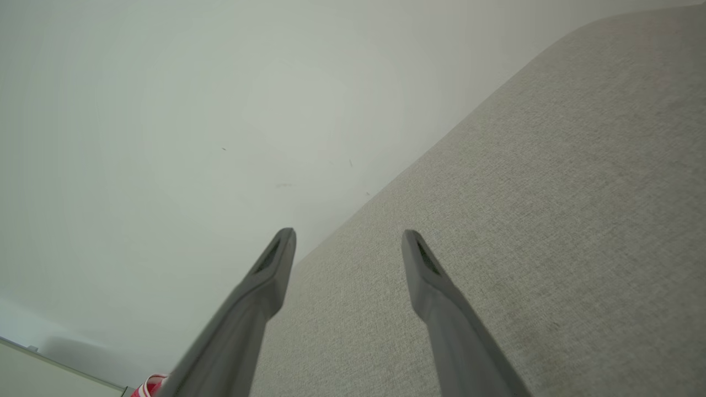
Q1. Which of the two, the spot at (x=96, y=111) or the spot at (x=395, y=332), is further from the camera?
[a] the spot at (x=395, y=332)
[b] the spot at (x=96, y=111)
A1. [b] the spot at (x=96, y=111)

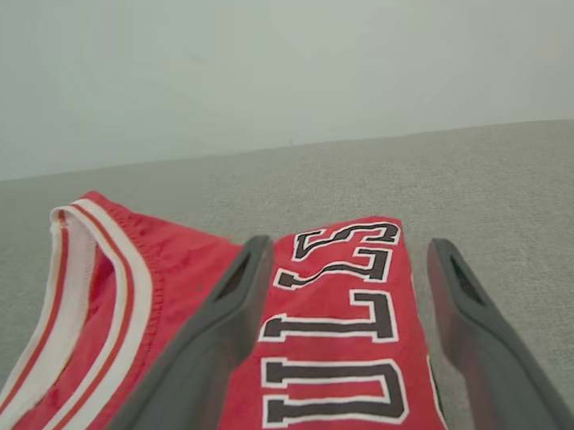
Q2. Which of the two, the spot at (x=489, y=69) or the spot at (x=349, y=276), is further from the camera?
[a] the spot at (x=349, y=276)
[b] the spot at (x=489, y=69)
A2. [b] the spot at (x=489, y=69)

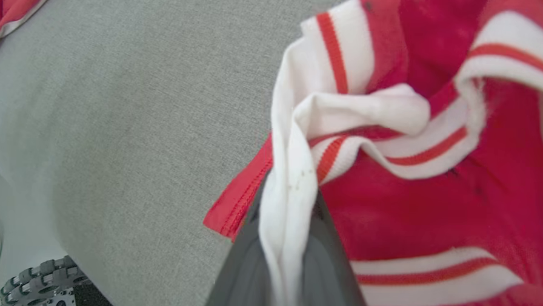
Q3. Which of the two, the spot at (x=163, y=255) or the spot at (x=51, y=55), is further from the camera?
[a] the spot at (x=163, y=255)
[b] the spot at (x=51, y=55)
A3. [b] the spot at (x=51, y=55)

